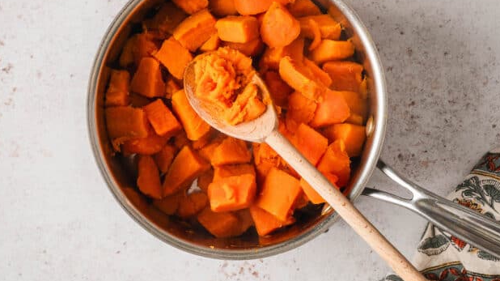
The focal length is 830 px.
From one end to the other, the orange sweet potato cube @ (184, 171) is roughly 3.8 centimetres.
The real width of the spoon bowl is roughly 4.6 centimetres.
The pile of sweet potato chunks is approximately 18.0 centimetres in width.
Along its longest axis, the spoon bowl measures 6.9 centimetres.
